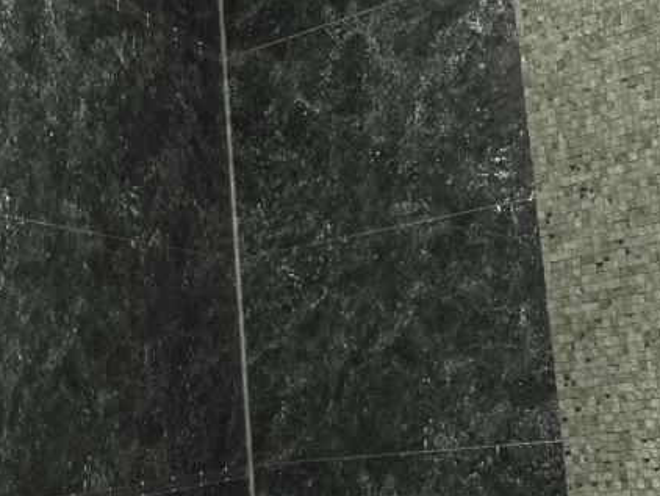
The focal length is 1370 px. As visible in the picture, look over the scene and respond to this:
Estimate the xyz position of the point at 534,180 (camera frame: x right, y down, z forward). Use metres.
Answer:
(0.46, -0.15, 3.09)

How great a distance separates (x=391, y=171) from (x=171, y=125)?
0.57 meters

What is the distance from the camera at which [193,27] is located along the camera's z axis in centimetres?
373

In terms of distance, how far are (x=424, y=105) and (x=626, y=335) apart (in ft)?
2.66

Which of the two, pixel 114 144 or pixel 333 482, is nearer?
pixel 114 144

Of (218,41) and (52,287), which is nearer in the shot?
(52,287)

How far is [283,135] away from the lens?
3709 millimetres

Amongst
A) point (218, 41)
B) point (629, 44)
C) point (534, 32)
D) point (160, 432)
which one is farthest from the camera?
point (218, 41)

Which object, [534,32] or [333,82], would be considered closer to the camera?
[534,32]

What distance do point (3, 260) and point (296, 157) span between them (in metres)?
1.07

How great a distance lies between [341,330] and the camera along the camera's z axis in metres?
3.53

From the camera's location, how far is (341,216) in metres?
3.54

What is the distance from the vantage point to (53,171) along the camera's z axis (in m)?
2.99

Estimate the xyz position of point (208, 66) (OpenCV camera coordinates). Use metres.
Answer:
(-0.32, -0.49, 3.79)

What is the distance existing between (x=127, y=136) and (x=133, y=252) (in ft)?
0.89

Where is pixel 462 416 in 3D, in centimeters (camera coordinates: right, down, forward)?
(31, 40, 323)

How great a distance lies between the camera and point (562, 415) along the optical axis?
302 cm

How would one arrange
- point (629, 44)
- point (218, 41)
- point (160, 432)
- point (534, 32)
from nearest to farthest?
point (629, 44)
point (534, 32)
point (160, 432)
point (218, 41)

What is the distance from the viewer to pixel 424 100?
11.0 ft

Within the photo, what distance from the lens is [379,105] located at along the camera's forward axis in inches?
136

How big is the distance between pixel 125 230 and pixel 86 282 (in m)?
0.23

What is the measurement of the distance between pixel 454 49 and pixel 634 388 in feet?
3.10

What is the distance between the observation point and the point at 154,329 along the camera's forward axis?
3.33 m
